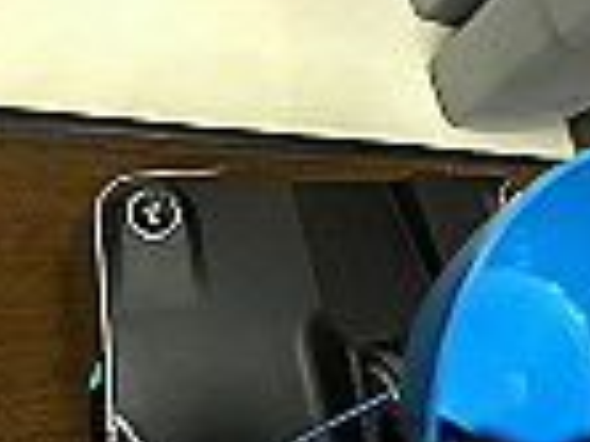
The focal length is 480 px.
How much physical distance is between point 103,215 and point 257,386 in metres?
0.234

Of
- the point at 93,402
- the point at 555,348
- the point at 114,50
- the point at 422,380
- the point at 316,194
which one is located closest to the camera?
the point at 422,380

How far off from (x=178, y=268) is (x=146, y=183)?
101mm

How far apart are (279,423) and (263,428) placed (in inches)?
0.64

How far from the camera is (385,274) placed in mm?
632

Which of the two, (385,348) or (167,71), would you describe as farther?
(167,71)

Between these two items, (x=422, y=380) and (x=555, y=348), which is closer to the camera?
(x=422, y=380)

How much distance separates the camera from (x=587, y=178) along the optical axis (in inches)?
6.40

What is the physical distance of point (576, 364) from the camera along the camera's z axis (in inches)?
7.70

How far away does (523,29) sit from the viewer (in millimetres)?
862

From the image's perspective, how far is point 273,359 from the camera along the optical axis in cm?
50.0

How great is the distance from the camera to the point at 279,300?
0.530 meters

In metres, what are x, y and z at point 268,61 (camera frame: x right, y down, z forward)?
(-0.050, -0.309, 0.937)

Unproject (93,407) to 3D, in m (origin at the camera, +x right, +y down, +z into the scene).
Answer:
(-0.203, 0.188, 0.502)

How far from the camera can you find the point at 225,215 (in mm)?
557

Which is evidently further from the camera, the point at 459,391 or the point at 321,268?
the point at 321,268

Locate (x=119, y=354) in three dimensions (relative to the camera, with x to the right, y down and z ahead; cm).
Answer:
(-16.3, 12.4, 46.3)

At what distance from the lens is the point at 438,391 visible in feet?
0.443

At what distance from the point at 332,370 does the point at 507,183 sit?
464mm

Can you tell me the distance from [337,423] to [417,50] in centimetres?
82.3

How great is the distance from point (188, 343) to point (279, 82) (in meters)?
0.593

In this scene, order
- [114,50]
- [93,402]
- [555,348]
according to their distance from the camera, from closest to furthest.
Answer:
[555,348]
[93,402]
[114,50]

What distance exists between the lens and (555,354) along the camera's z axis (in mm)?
195
